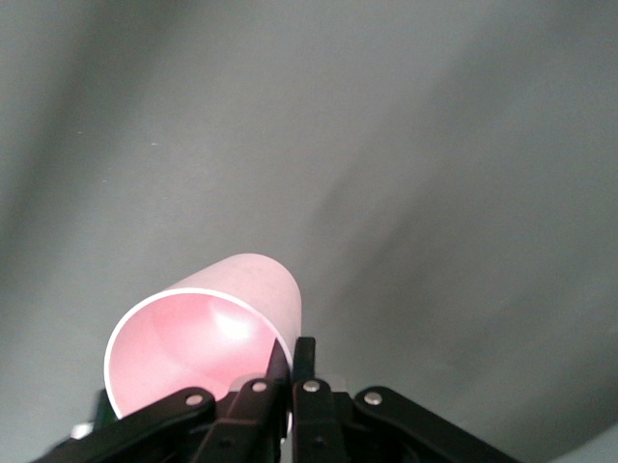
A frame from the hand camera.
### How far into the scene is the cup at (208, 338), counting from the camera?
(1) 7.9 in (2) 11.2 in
(1)

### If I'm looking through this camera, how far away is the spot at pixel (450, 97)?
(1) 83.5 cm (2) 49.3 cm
(2)

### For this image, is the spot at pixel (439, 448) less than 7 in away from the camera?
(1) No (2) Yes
(2)

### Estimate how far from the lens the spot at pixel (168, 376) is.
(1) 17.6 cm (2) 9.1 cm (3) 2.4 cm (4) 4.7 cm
(1)

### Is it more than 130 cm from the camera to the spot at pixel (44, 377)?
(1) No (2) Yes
(1)

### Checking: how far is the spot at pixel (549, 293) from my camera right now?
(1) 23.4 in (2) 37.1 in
(1)

